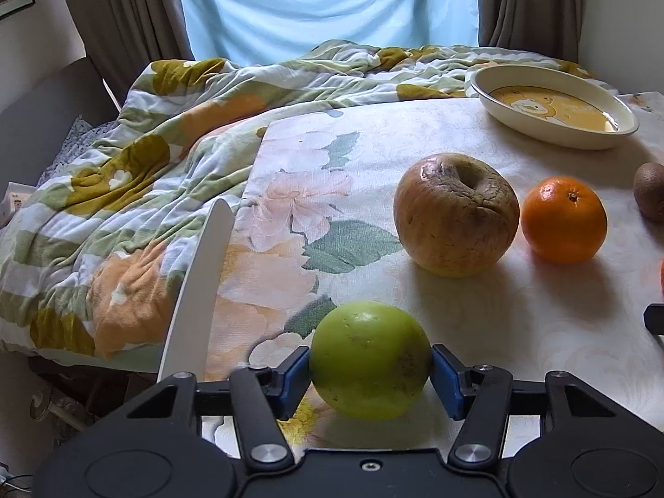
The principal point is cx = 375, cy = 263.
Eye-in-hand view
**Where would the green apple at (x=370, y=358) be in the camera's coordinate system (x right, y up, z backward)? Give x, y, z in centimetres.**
(-0.1, -2.9, -12.0)

